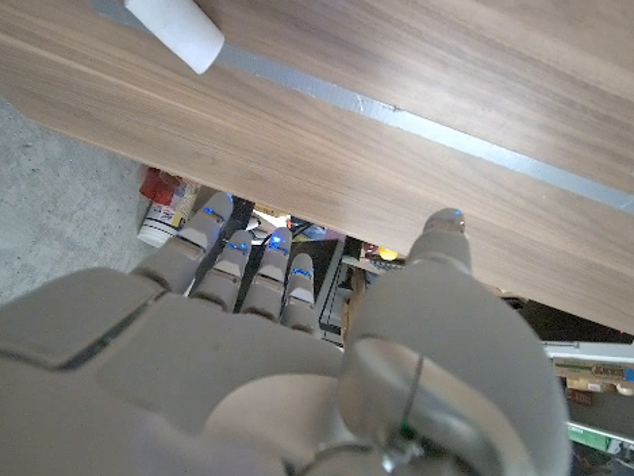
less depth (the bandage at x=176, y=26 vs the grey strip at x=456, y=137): the bandage
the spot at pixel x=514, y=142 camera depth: 24 cm
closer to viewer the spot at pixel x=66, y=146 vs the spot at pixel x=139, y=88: the spot at pixel x=139, y=88
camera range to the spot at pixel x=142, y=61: 27 cm
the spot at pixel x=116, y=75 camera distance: 30 cm
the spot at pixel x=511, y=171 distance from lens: 26 cm
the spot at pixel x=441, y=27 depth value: 18 cm
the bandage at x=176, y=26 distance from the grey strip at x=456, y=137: 22 cm
